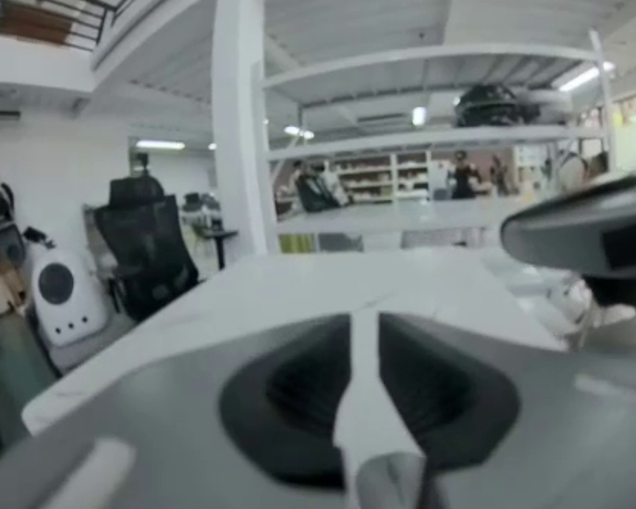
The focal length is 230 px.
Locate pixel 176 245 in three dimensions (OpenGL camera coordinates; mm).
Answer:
(-868, 27, -1367)

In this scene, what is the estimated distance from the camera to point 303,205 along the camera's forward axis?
168.2 centimetres

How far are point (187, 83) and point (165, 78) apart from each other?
12.81 inches

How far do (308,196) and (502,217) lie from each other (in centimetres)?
125.3

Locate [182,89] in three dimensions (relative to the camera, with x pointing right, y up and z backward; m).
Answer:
(-2.189, 2.342, -2.783)

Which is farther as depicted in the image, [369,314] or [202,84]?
[202,84]

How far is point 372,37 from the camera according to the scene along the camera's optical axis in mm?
1810

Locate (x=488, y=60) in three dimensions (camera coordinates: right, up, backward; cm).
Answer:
(84.0, 95.5, -69.1)

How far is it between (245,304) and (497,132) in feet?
3.807

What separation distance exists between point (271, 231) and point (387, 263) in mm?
920

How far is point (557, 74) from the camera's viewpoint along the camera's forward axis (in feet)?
2.173

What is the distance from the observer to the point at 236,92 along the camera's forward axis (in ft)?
3.441

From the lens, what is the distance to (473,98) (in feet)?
2.594

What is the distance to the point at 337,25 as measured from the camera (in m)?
1.627

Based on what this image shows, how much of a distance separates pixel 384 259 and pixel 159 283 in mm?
1328

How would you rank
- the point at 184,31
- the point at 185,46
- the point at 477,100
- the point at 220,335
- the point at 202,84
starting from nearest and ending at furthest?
the point at 220,335 < the point at 477,100 < the point at 184,31 < the point at 185,46 < the point at 202,84

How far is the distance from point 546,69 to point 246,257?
185.4cm

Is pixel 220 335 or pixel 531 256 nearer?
pixel 531 256

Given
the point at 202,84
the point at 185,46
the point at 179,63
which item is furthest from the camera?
the point at 202,84

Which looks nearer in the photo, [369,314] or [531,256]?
[531,256]

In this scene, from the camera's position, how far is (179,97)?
2919 millimetres

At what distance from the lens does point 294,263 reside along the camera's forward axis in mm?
676

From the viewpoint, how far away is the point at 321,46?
2036 millimetres
